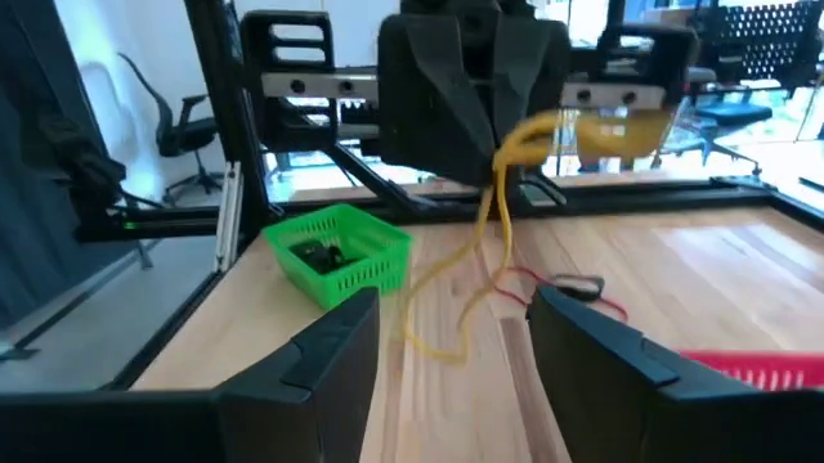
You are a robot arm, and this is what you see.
Q1. Would tapping the red basket at <774, 372> from the left move it closer to the middle of the image?
A1. no

Q2. Which way must the camera pan, right or left, for the red basket at <774, 372> to arrive at the middle of the frame?
A2. right

